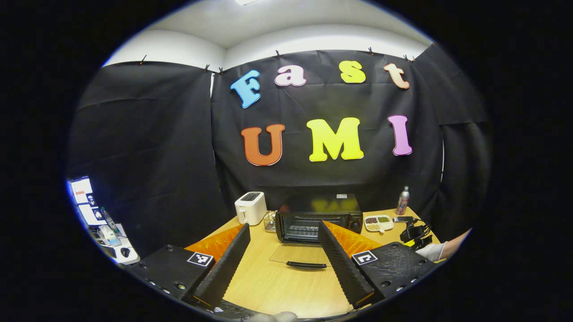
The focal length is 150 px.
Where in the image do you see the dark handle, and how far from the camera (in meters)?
(307, 264), 0.376 meters

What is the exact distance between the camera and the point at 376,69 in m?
0.639

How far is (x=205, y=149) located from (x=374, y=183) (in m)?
1.165

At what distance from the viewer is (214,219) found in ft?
2.948

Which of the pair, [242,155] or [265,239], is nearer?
[265,239]

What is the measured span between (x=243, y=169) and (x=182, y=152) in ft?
1.475

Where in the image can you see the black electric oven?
[313,214]

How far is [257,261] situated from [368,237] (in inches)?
18.87

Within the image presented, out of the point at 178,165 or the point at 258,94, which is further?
the point at 258,94

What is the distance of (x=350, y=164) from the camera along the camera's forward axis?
0.806 m

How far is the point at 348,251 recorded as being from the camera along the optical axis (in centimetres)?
7.9

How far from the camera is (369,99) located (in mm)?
723

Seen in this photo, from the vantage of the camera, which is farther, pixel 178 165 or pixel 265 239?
pixel 178 165

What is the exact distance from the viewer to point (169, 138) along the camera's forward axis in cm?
66.6

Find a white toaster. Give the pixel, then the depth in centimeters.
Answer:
(250,208), 67.5 centimeters

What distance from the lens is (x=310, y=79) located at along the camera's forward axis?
2.680 ft

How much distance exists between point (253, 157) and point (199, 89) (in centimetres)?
78.3

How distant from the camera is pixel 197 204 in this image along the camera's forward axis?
80.4 cm

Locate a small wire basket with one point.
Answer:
(269, 221)

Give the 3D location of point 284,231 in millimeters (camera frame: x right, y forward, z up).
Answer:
(-4, 540, -324)

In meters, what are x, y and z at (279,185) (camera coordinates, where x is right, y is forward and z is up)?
(-0.039, 0.920, -0.165)
